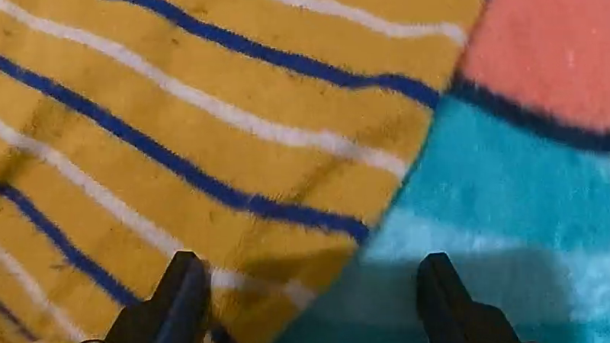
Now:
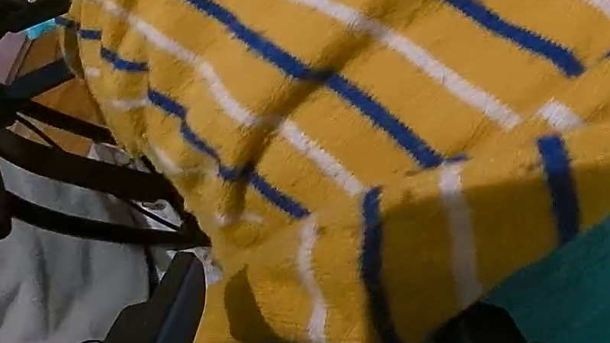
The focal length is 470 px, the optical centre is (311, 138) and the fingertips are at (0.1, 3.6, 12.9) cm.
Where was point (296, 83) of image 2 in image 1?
out of view
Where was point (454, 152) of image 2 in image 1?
[93, 250]
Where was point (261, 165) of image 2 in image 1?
out of view
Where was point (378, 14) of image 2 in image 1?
[31, 131]
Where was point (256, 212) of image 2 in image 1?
out of view
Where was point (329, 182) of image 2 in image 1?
[14, 280]
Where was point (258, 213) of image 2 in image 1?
out of view
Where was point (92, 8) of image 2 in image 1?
out of view
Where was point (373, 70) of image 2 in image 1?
[34, 181]
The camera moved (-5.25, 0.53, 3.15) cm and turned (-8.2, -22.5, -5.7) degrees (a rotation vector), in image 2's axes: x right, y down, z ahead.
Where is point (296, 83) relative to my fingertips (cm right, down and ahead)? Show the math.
Same point in image 1: out of view, so can't triangulate
Depth by eye ≈ 14.2 cm
Right of the camera = (x − centre x) × depth ÷ focal length = (296 − 311) × 14.2 ÷ 470 = -0.5 cm
Down from the camera = (y − centre y) × depth ÷ focal length = (83 − 138) × 14.2 ÷ 470 = -1.7 cm
Offset = (right, down, depth) − fingertips = (-0.5, -1.7, 14.2) − (0.1, 3.6, 12.9) = (-0.6, -5.3, 1.3) cm
Would closing now pinch that exact spot? no
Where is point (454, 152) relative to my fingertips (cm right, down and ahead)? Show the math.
Same point in image 1: (93, 250)
Lens distortion: too large to triangulate
Depth by eye ≈ 11.9 cm
Right of the camera = (x − centre x) × depth ÷ focal length = (454 − 311) × 11.9 ÷ 470 = 3.6 cm
Down from the camera = (y − centre y) × depth ÷ focal length = (152 − 138) × 11.9 ÷ 470 = 0.4 cm
Offset = (right, down, depth) − fingertips = (3.6, 0.4, 11.9) − (0.1, 3.6, 12.9) = (3.5, -3.2, -1.0) cm
Would closing now pinch that exact spot? no
